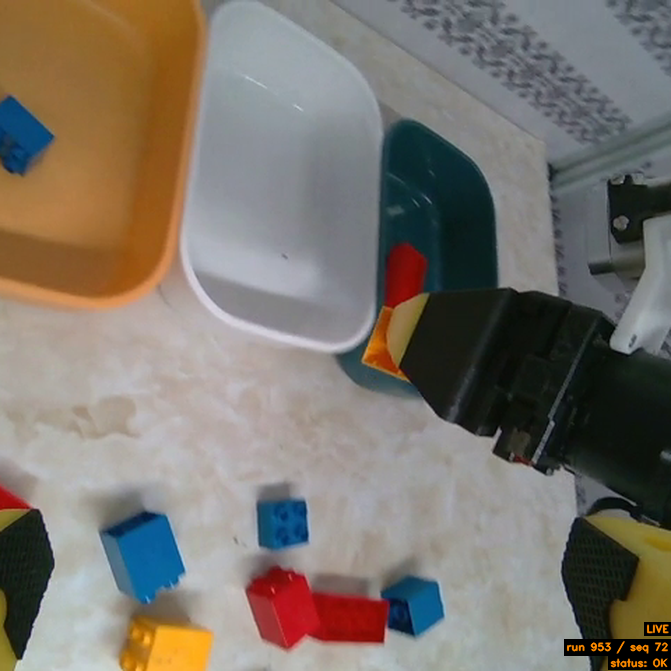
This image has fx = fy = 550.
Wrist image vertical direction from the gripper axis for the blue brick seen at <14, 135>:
up
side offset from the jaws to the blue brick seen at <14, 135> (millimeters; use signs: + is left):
163
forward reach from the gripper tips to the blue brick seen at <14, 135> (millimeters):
252
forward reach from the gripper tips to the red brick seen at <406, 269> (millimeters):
415
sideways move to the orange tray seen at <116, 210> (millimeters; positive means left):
127
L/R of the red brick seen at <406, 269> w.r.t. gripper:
right
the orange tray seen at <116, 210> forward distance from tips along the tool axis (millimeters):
296
